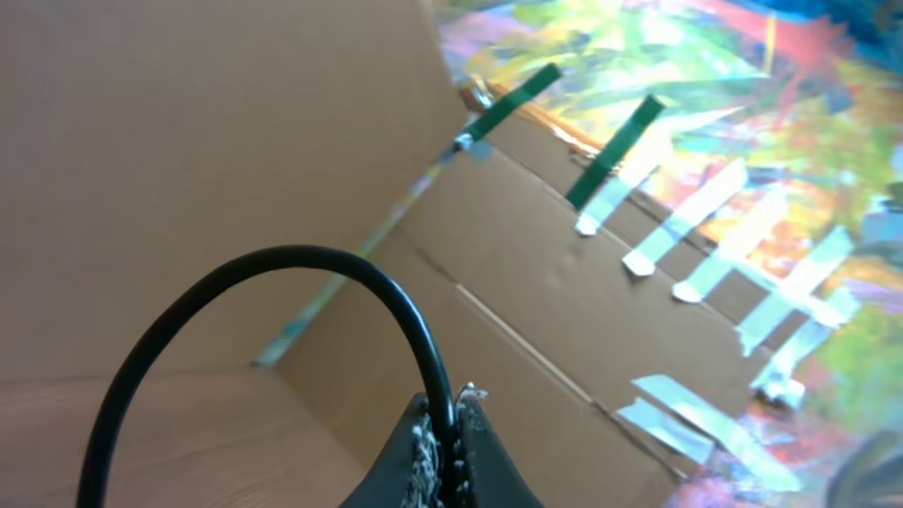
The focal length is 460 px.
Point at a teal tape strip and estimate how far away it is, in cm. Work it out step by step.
Position in the image: (628, 134)
Edges: (572, 204), (656, 99)
Apparent size = sqrt((656 - 572)**2 + (204 - 99)**2) = 134 px
Actual size ~ 31.2 cm
Depth = focal length * actual size / apparent size = 460 * 31.2 / 134 = 107.1 cm
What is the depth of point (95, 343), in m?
0.63
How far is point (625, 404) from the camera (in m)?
0.93
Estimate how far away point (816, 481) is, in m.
0.83
